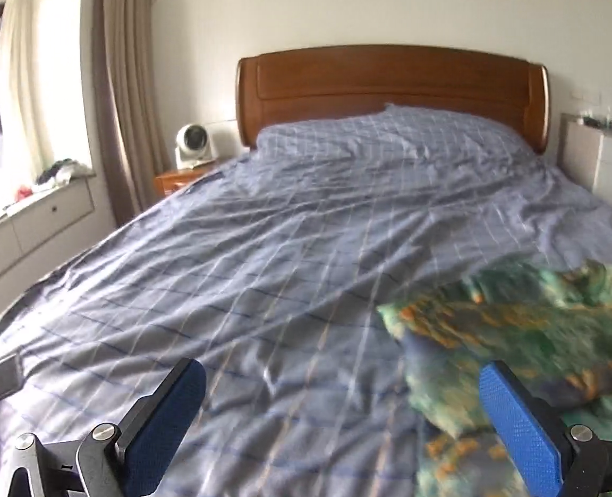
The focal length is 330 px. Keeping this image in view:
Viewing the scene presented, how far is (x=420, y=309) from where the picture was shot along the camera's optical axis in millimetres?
365

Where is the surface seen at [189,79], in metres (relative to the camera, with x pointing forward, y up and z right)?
(2.083, 1.232, -0.874)

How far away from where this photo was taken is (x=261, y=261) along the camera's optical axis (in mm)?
557

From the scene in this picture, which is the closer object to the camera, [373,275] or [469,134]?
[373,275]

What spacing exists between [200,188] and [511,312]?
1088 millimetres

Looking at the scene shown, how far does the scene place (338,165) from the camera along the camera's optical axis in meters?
1.27

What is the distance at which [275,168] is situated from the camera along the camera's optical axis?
127.2cm

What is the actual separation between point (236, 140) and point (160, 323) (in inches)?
78.49

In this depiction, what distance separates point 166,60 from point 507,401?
8.913 feet

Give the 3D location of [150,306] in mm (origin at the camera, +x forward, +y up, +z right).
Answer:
(457, -83, -238)

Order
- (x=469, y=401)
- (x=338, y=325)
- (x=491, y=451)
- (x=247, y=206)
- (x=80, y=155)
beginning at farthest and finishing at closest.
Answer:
(x=80, y=155), (x=247, y=206), (x=338, y=325), (x=469, y=401), (x=491, y=451)

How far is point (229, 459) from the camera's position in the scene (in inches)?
9.70

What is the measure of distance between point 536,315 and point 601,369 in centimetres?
11.4

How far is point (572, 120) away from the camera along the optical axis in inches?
61.42

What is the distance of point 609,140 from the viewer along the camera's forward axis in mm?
1161

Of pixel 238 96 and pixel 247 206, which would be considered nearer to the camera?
pixel 247 206

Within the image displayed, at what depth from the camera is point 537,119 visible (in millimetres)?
1535

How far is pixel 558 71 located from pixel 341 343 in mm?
2360

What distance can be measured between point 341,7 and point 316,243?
186.7cm

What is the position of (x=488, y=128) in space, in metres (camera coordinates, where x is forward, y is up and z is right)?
(1.400, 0.624, 0.898)

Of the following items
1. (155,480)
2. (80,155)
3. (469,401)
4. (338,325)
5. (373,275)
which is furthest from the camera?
(80,155)

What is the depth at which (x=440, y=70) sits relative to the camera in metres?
1.60

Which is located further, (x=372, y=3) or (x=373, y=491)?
(x=372, y=3)
